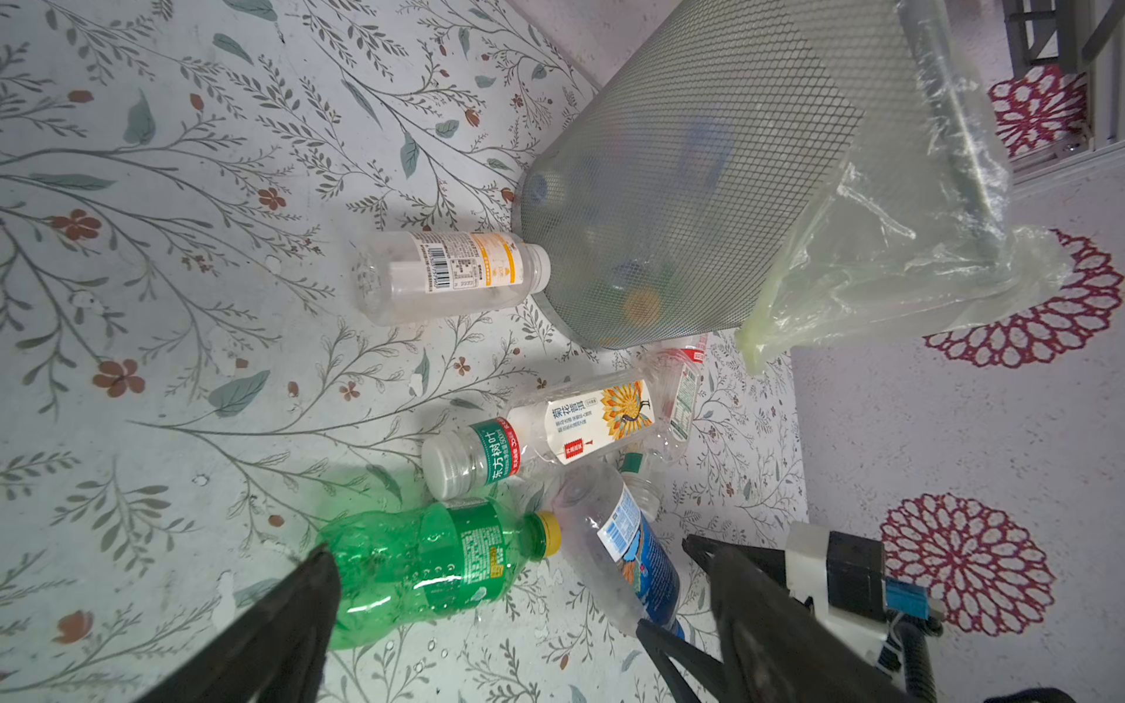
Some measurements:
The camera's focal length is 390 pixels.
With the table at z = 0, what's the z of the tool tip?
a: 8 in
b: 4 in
a: 8 in

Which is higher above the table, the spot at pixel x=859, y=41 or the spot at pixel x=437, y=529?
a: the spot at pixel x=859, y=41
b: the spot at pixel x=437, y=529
a: the spot at pixel x=859, y=41

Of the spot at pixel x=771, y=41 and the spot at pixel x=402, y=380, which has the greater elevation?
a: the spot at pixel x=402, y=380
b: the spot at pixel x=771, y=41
b: the spot at pixel x=771, y=41

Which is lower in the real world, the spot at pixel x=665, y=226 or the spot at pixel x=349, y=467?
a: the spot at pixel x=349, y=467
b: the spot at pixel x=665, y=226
a: the spot at pixel x=349, y=467

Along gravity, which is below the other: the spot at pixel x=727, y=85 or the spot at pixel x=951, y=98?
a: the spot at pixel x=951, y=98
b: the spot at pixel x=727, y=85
b: the spot at pixel x=727, y=85

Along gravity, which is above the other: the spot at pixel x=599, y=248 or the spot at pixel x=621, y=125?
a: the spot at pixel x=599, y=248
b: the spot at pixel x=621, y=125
b: the spot at pixel x=621, y=125

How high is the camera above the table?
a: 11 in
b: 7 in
a: 11 in

